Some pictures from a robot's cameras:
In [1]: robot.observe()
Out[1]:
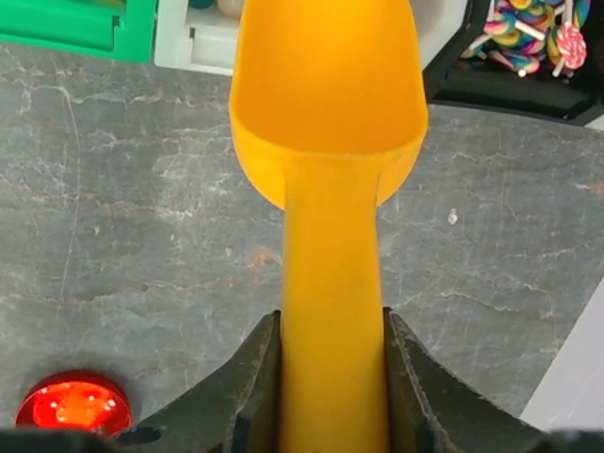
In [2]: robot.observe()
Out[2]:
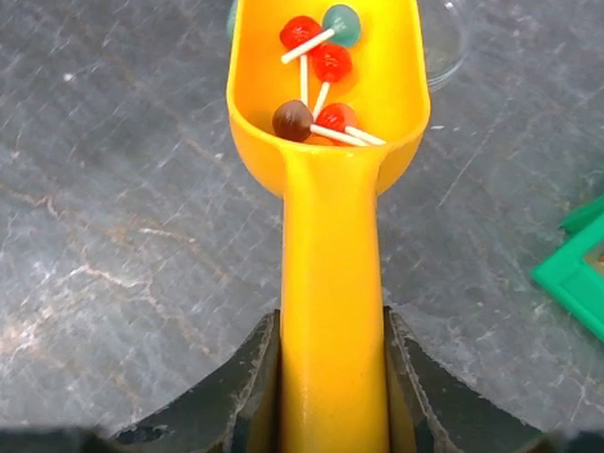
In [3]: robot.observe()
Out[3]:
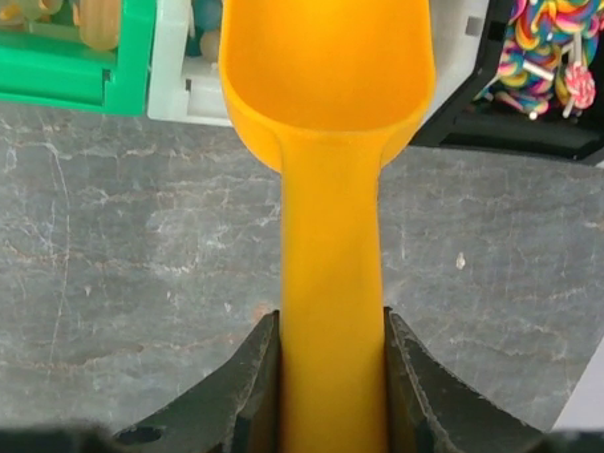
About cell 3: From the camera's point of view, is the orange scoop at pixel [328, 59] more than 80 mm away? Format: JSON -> {"estimate": true}
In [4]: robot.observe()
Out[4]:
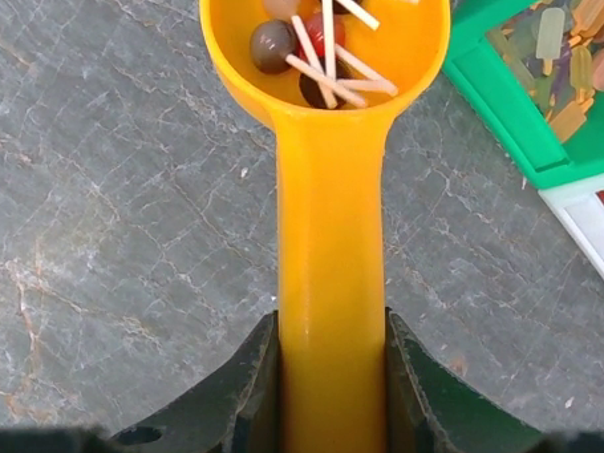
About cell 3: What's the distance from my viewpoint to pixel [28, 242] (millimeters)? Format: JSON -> {"estimate_mm": 282}
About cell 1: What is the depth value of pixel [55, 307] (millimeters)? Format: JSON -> {"estimate_mm": 328}
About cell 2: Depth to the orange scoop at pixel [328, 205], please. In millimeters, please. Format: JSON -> {"estimate_mm": 137}
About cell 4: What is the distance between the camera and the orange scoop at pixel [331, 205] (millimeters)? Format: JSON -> {"estimate_mm": 121}
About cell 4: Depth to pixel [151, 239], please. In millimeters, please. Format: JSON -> {"estimate_mm": 322}
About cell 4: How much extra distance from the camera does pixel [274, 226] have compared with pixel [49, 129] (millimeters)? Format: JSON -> {"estimate_mm": 45}
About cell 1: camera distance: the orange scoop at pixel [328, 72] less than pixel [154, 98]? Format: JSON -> {"estimate": true}
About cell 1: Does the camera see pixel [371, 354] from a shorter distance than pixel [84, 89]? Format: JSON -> {"estimate": true}
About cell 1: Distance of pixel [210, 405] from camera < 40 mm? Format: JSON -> {"estimate": false}
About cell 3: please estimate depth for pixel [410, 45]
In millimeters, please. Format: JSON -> {"estimate_mm": 158}
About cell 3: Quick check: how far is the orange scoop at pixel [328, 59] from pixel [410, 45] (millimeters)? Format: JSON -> {"estimate_mm": 23}
